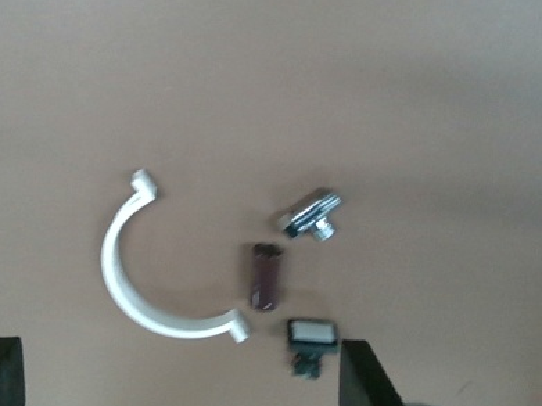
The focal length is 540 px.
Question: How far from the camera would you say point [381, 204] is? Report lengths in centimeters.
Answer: About 53.0 cm

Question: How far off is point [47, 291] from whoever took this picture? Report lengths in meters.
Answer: About 0.550 m

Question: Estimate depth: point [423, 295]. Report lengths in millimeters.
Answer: About 566 mm

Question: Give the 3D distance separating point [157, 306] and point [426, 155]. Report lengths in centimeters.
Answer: About 30.8 cm

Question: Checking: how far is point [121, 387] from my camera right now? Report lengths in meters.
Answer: About 0.594 m

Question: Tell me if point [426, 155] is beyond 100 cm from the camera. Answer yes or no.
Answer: No

